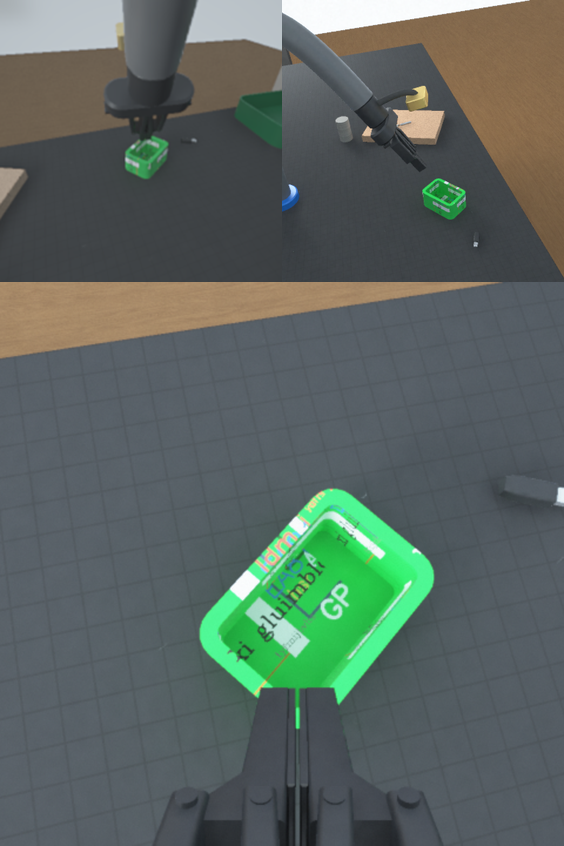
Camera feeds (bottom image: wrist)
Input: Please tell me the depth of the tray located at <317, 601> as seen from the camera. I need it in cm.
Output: 27.3 centimetres
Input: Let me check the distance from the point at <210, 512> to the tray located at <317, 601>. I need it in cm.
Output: 7.2 centimetres
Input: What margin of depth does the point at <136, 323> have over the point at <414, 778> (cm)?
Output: 99.7 centimetres
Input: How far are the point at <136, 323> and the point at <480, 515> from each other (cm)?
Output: 118.4 centimetres
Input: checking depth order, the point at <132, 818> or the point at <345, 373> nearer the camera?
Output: The point at <132, 818>
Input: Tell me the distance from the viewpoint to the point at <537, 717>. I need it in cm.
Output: 26.8 centimetres
